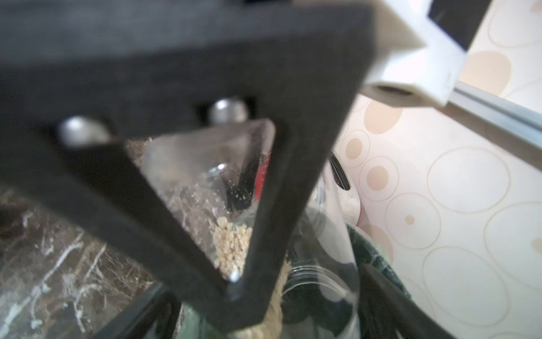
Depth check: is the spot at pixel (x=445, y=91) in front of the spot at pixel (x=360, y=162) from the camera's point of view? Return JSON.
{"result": true}
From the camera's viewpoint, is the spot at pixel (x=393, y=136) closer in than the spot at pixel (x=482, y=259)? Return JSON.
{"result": false}
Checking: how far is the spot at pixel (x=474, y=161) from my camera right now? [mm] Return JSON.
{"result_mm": 312}
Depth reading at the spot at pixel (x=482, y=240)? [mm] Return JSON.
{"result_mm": 292}
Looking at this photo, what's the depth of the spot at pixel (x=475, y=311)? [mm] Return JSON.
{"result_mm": 286}
